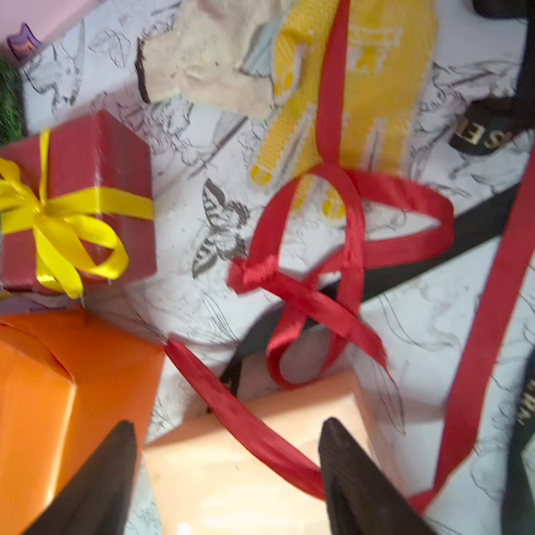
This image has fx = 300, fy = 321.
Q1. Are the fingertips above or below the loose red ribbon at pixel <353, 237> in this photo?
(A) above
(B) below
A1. B

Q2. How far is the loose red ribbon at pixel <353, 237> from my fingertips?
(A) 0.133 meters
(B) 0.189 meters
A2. B

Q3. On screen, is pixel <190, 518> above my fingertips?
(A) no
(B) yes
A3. A

